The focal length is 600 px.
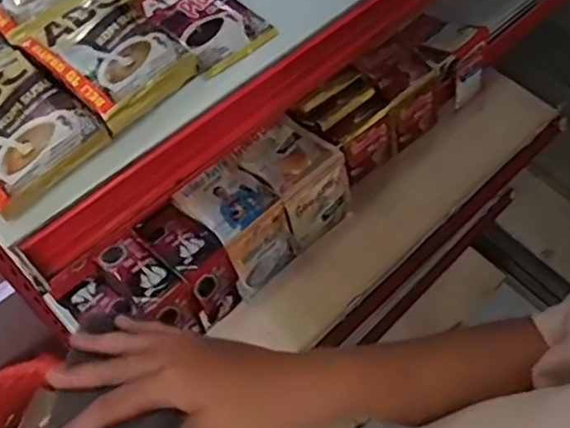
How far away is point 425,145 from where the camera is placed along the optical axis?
3.250ft

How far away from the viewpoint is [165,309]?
0.599m

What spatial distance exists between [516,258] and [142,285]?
1167 mm

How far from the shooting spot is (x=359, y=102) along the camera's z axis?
2.352ft

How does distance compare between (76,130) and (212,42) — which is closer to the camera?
(76,130)

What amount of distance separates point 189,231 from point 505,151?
64.1cm

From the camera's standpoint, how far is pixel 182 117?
0.454 m

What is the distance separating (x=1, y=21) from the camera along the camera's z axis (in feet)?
1.442

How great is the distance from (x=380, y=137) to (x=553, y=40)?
0.765m

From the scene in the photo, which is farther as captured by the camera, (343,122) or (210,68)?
(343,122)

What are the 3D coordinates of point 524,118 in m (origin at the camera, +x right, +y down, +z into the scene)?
(0.419, -0.166, 1.077)

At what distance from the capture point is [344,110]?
0.713 m

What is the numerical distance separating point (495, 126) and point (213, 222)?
616 millimetres

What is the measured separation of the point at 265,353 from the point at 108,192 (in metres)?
0.154

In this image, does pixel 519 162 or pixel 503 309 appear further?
pixel 503 309

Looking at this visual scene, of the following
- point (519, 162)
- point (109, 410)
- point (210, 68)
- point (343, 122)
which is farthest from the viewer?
point (519, 162)

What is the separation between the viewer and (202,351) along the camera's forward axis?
0.368 meters

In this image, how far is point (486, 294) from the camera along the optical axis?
1522 millimetres

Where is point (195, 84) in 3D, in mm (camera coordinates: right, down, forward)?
(-68, -98, 458)

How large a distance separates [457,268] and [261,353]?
47.39 inches

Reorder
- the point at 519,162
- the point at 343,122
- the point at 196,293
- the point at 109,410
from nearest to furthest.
the point at 109,410
the point at 196,293
the point at 343,122
the point at 519,162

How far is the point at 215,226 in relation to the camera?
2.071 feet

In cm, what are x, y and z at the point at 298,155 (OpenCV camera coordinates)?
(1.5, -6.6, 68.3)
